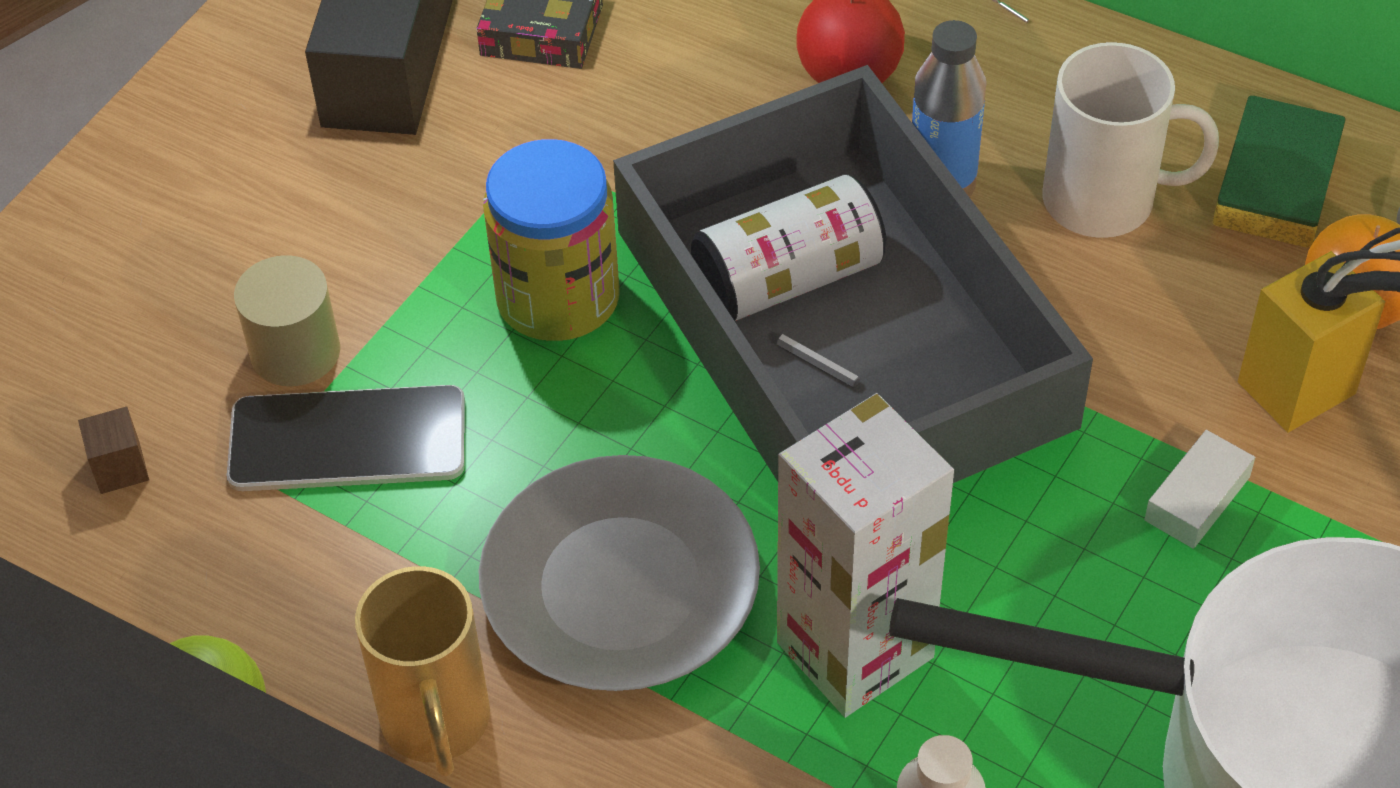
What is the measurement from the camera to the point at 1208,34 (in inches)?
74.71

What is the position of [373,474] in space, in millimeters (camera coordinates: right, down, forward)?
(-215, 53, 1584)

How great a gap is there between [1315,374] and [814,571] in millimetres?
387

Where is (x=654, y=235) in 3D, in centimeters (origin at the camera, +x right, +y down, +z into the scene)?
(-3.1, -10.8, 163.5)

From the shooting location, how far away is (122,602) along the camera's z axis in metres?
1.537

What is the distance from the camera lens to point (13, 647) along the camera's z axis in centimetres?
90.6

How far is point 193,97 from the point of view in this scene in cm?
181.2

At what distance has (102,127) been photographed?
1.795m

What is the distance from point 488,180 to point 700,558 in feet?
0.944

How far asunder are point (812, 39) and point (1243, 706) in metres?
0.589

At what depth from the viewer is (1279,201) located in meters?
1.687

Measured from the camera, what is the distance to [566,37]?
1.800 meters

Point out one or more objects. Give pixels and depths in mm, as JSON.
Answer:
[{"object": "phone", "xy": [347, 438], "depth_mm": 1603}]

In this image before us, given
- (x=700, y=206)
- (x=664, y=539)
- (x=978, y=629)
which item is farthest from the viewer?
(x=700, y=206)

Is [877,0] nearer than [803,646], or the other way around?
[803,646]

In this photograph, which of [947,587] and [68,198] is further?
[68,198]

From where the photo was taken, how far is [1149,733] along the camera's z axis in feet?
4.802

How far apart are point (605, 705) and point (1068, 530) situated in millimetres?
322
